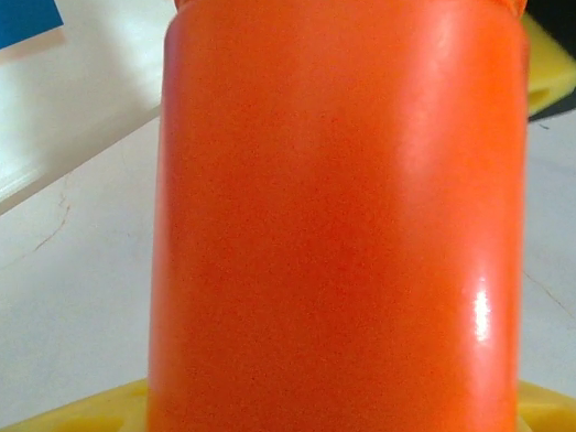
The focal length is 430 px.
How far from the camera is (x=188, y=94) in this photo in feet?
0.20

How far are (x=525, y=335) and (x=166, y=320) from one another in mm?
331

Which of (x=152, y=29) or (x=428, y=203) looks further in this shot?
(x=152, y=29)

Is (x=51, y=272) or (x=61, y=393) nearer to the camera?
(x=61, y=393)

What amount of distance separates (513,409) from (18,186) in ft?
1.65

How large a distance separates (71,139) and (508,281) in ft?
1.68

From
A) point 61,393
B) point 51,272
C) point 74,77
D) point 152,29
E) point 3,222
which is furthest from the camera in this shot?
point 152,29

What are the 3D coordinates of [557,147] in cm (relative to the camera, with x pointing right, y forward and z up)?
(30.8, 47.6, 7.9)

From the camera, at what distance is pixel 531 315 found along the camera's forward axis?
328 mm

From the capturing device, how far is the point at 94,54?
0.47 meters

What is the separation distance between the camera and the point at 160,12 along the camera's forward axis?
52.0 cm

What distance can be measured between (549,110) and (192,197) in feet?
0.36

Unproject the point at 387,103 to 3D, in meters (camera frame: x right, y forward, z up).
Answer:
(0.012, 0.053, 0.014)

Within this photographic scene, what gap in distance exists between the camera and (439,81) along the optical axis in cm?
5.3

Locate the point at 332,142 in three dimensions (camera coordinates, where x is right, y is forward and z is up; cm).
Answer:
(0.5, 5.3, 0.9)

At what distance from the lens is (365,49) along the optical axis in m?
0.05

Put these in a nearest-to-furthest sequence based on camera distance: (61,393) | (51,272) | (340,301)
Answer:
(340,301)
(61,393)
(51,272)

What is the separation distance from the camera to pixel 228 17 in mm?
57

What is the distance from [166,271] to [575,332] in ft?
1.17

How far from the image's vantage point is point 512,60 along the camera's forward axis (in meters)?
0.06

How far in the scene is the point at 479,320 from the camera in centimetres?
5.5

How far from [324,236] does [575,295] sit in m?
0.37

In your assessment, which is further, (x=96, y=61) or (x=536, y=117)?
(x=96, y=61)
